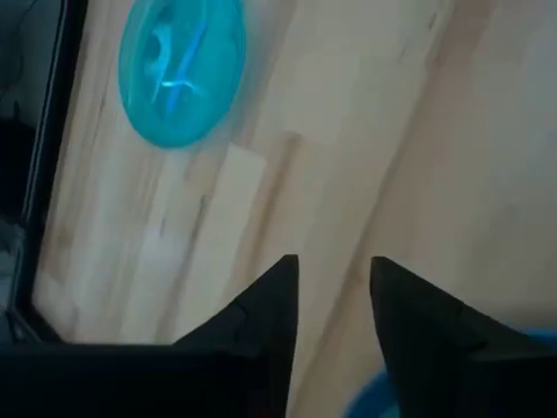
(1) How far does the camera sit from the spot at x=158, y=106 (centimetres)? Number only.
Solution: 35
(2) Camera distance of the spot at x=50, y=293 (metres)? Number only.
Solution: 0.48
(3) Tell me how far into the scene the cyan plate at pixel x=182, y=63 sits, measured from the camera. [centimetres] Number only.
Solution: 34
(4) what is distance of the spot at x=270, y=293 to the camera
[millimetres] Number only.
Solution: 79
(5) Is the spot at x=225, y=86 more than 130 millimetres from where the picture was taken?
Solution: Yep
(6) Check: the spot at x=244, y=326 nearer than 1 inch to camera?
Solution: Nope
